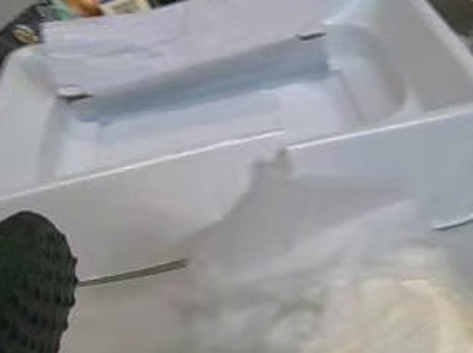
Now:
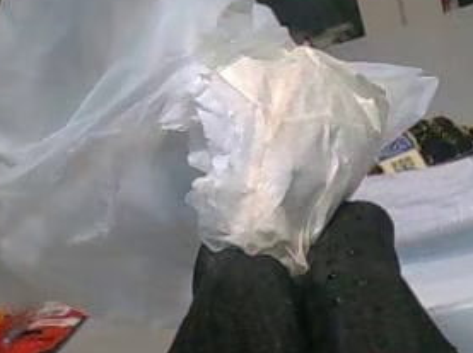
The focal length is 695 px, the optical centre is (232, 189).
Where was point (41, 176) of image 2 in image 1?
out of view
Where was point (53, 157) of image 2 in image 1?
out of view
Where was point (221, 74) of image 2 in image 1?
out of view
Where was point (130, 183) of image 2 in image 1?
out of view
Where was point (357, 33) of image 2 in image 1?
out of view
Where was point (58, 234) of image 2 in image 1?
out of view
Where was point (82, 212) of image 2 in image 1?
out of view
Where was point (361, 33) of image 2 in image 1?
out of view
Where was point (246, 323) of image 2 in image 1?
on the gripper
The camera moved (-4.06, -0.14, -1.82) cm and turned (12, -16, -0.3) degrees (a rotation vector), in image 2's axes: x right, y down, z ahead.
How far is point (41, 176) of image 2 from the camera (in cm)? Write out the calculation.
In image 1: out of view, so can't triangulate
Depth by eye ~ 11.9 cm
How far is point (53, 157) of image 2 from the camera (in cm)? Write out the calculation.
In image 1: out of view, so can't triangulate
Depth by eye ~ 11.8 cm
